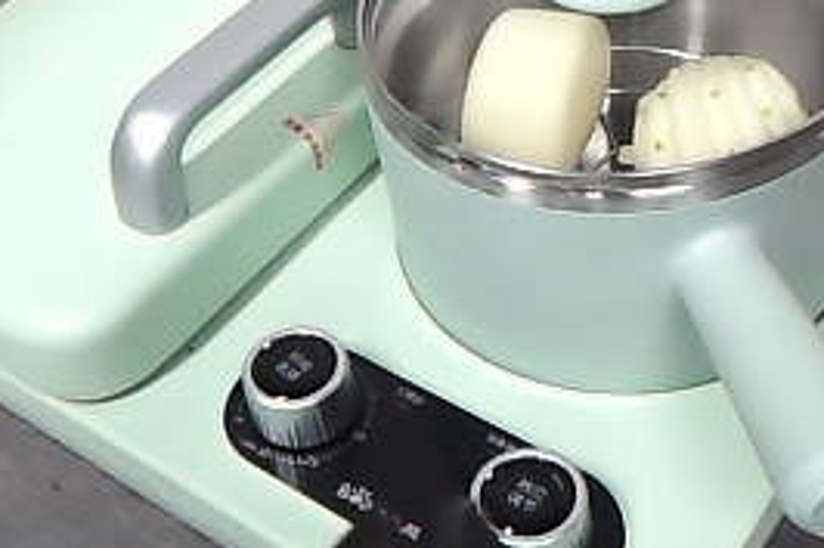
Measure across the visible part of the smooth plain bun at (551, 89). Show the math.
Real size ≈ 4.3 cm
Opposite edges: (467, 73), (601, 99)
Apparent size = sqrt((601 - 467)^2 + (99 - 73)^2) = 136 px
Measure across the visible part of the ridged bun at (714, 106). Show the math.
Real size ≈ 4.9 cm
Opposite edges: (634, 131), (791, 83)
Apparent size = sqrt((791 - 634)^2 + (131 - 83)^2) = 164 px
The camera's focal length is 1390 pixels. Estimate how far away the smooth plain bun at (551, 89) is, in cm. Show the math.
Depth = focal length * real size / apparent size = 1390 * 4.3 / 136 = 43.9 cm
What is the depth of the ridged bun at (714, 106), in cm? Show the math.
Depth = focal length * real size / apparent size = 1390 * 4.9 / 164 = 41.5 cm
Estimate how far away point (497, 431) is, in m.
0.419
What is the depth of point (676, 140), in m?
0.419
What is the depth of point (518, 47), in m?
0.442
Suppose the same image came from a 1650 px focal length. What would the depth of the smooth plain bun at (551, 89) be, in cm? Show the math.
Depth = focal length * real size / apparent size = 1650 * 4.3 / 136 = 52.2 cm
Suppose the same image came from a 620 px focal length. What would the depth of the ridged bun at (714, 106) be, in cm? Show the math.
Depth = focal length * real size / apparent size = 620 * 4.9 / 164 = 18.5 cm
